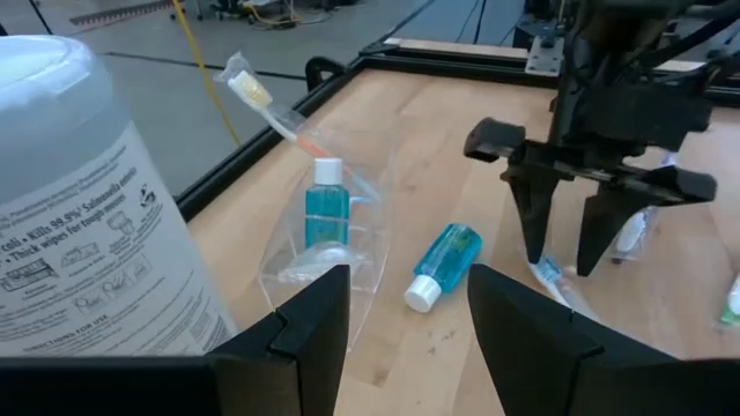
Prompt: need to line up on the white toothbrush @ (268,106), how much each way
Options: 9.1 cm right, 3.3 cm down | 9.1 cm left, 3.3 cm up | 9.1 cm left, 3.3 cm down | 9.1 cm right, 3.3 cm up
Response: 9.1 cm left, 3.3 cm up

Prompt: What lateral offset do the fingertips have to make up to be aligned with the small blue bottle @ (326,208)?
Options: 4.8 cm right | 4.8 cm left
Response: 4.8 cm left

Prompt: What is the depth value of the white toothbrush @ (268,106)?
Options: 14.5 cm | 28.6 cm
Response: 28.6 cm

Prompt: How far does the hand need to go straight ahead to be even with the small blue bottle @ (326,208)?
Options: 79.1 cm | 38.3 cm | 9.0 cm | 18.5 cm
Response: 18.5 cm

